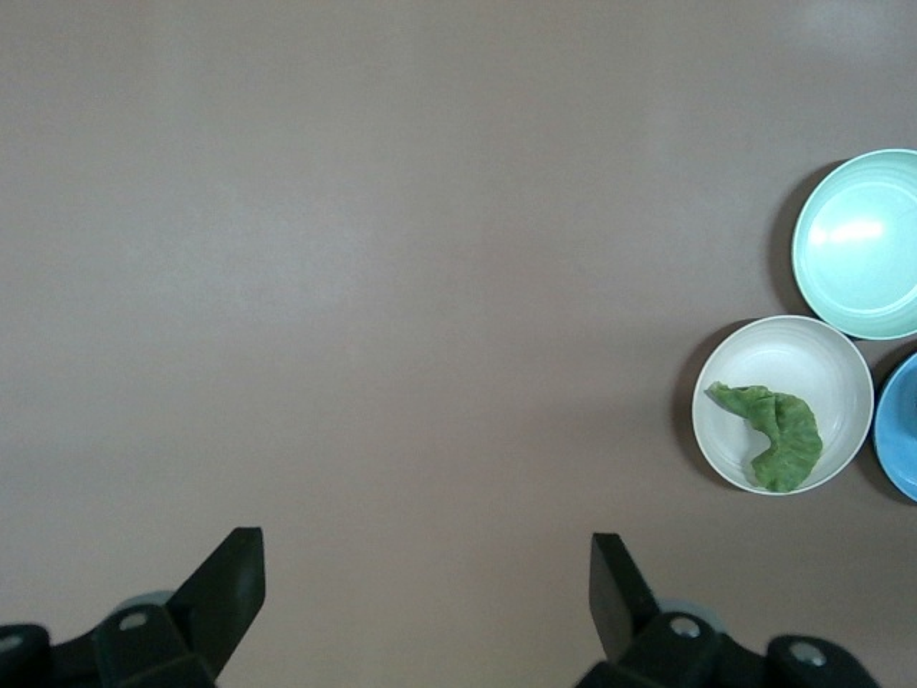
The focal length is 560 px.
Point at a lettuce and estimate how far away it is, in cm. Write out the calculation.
Position in the image: (771, 435)
Edges: (750, 385), (803, 482)
Size in the image = sqrt((803 - 750)^2 + (482 - 385)^2) = 111 px
Actual size ≈ 12.4 cm
Depth = focal length * actual size / size in the image = 560 * 12.4 / 111 = 62.6 cm
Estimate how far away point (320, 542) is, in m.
0.638
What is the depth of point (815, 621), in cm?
65.2
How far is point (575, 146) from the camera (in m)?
0.592
